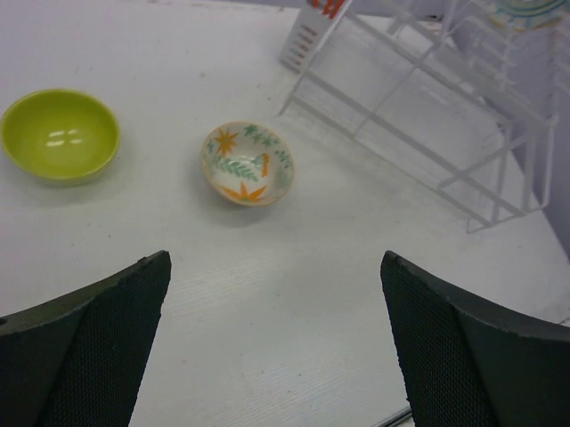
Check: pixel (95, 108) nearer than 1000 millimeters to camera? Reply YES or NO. YES.
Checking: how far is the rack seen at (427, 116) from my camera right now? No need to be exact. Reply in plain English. The rack seen at (427, 116) lies at roughly 689 millimeters from the camera.
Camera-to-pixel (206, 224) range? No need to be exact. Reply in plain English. The depth of pixel (206, 224) is 446 millimeters.
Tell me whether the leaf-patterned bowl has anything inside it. No, the leaf-patterned bowl is empty.
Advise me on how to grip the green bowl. Pinch it by the rim with one finger inside and one outside, then lift it straight up.
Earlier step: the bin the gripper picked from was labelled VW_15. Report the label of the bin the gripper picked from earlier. The bin was labelled VW_15.
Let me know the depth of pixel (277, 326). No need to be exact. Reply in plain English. Pixel (277, 326) appears at a camera distance of 433 millimeters.
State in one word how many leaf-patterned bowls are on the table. One
